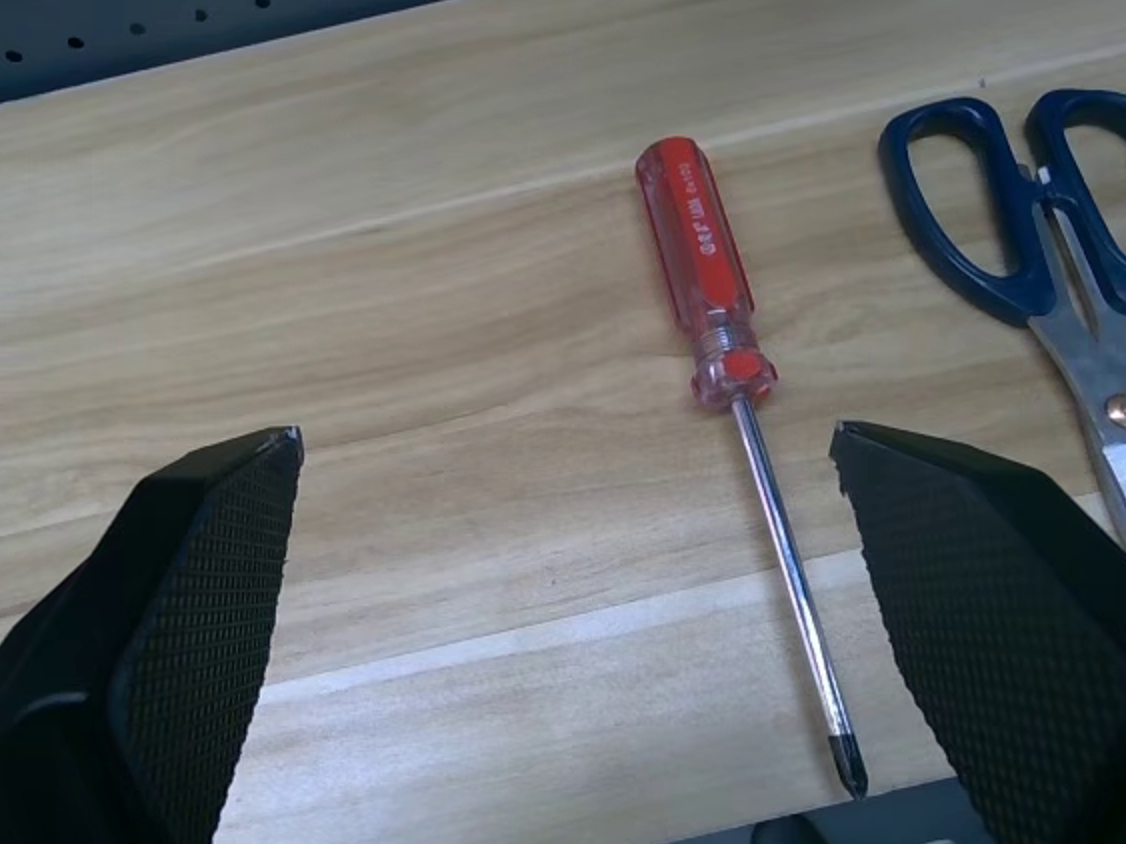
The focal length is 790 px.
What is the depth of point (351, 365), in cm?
24.5
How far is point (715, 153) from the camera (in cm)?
26.5
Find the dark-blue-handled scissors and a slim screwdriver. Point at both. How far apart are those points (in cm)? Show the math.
Dark-blue-handled scissors: at (1049, 205), depth ≈ 23.4 cm
Slim screwdriver: at (705, 275), depth ≈ 22.5 cm
Offset across the image ≈ 10.9 cm
Depth offset = 23.4 − 22.5 = 0.9 cm
Total distance = √(offset across the image² + depth offset²) = √(10.9² + 0.9²) = 10.9 cm
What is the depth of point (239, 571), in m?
0.08
